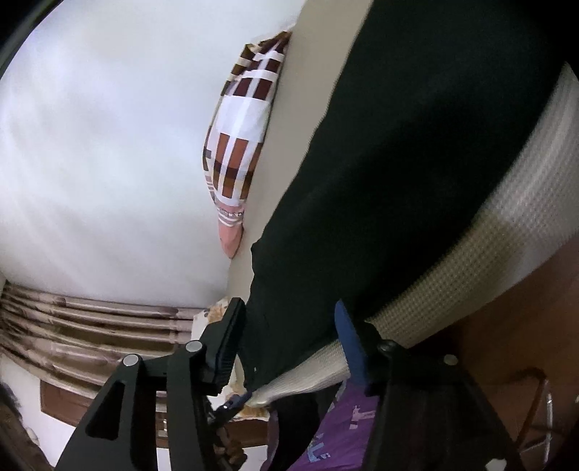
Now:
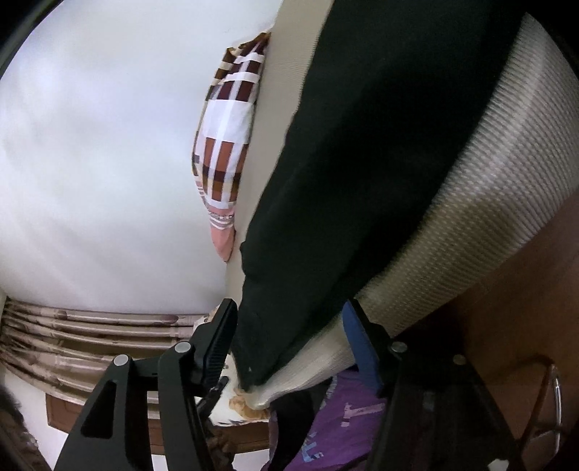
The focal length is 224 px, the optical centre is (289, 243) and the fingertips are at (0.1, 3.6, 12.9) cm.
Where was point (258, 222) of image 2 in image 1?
[275, 226]
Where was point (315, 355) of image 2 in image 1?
[329, 361]
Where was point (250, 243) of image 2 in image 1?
[263, 245]
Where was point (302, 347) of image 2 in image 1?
[315, 352]
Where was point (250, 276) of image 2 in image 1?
[259, 277]
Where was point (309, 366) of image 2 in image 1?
[320, 370]
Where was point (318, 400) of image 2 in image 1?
[325, 402]
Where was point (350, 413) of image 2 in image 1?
[358, 416]
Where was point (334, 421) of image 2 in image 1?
[342, 424]
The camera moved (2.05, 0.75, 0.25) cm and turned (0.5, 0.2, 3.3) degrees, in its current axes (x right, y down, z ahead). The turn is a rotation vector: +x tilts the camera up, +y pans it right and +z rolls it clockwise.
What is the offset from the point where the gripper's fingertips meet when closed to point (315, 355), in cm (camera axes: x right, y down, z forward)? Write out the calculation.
Match in image 1: (329, 361)
Lens distortion: too large to triangulate
Depth ≈ 18.7 cm
Right of the camera ≈ 2.3 cm
Down from the camera ≈ 10.3 cm
Offset = (right, down, depth) − fingertips = (2.3, 10.3, 18.7) − (0.1, 3.6, 12.9) = (2.2, 6.7, 5.8) cm
Between the fingers? no
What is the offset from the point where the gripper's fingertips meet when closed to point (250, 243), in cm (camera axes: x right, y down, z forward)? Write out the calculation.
Match in image 1: (263, 245)
Lens distortion: too large to triangulate
Depth ≈ 30.3 cm
Right of the camera ≈ -5.4 cm
Down from the camera ≈ -0.1 cm
Offset = (right, down, depth) − fingertips = (-5.4, -0.1, 30.3) − (0.1, 3.6, 12.9) = (-5.5, -3.7, 17.4) cm
Between the fingers? no
